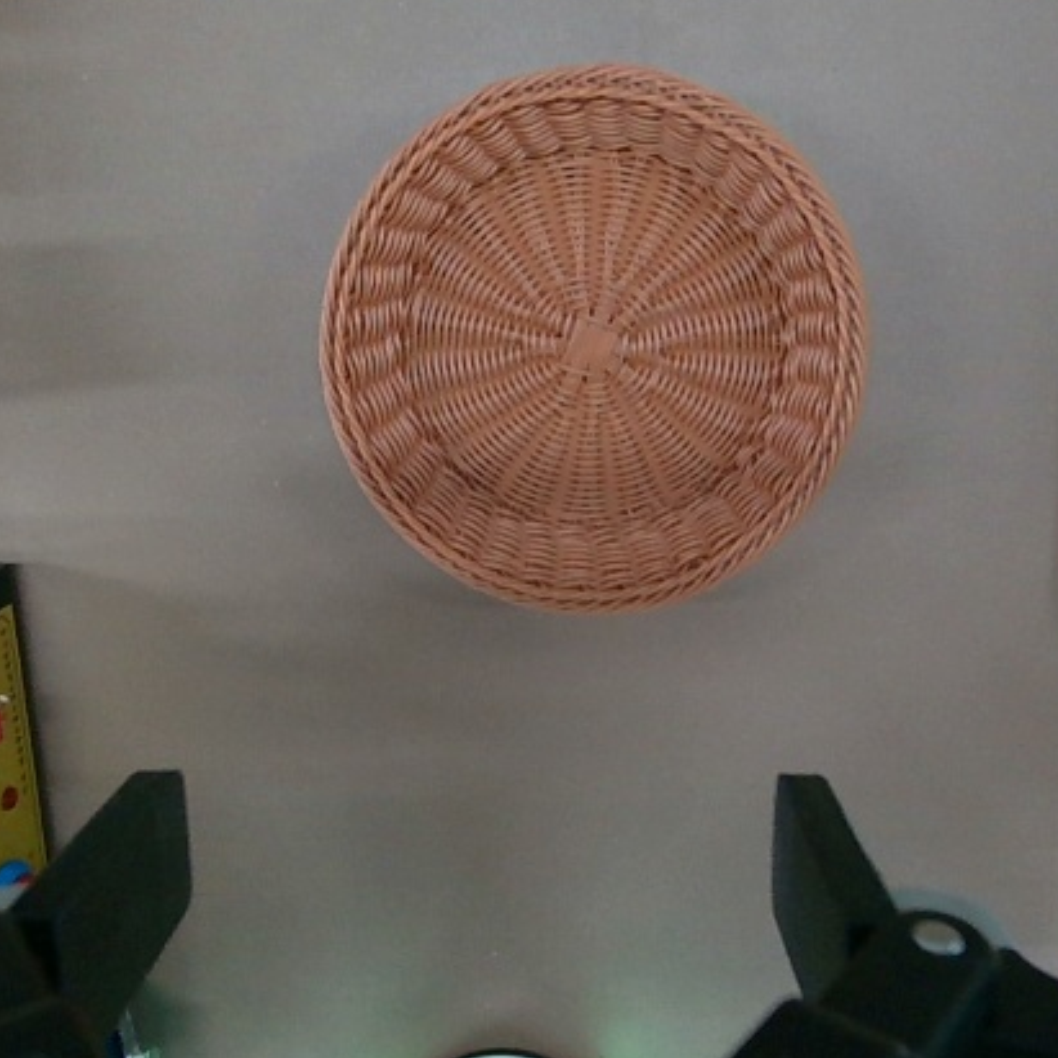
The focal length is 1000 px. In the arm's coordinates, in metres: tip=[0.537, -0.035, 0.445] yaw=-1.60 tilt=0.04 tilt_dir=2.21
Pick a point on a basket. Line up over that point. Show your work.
Basket: pixel (593, 338)
Where the gripper would land: (560, 419)
Gap right in the picture ≈ 0.019 m
Gap up in the picture ≈ 0.047 m
Picture right, in the arm's axes = (cos(yaw), sin(yaw)) = (cos(-1.60), sin(-1.60)) = (-0.029, -1.000)
Picture up, in the arm's axes = (-sin(yaw), cos(yaw)) = (1.000, -0.029)
Move = gap right × picture right + gap up × picture up = 0.019 × (-0.029, -1.000) + 0.047 × (1.000, -0.029) = (0.046, -0.020) m
New position = tip + move = (0.537, -0.035) + (0.046, -0.020) = (0.583, -0.055) m
Length of the move = √(0.046² + (-0.020)²) = 0.050 m
Lined up to begin with (within 0.02 m)? 0.050 ≥ 0.02, so no
